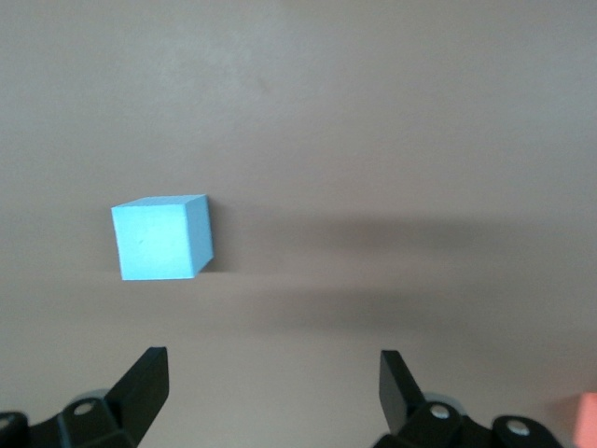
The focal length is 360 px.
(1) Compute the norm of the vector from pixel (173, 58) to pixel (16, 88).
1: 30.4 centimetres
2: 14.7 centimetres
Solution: 2
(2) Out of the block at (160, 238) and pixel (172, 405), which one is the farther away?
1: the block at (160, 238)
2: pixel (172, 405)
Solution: 2
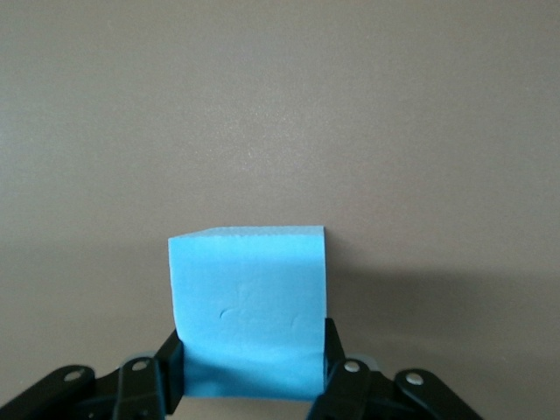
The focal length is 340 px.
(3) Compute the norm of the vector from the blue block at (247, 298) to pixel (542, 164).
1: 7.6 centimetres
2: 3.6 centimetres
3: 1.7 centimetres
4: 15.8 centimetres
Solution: 4
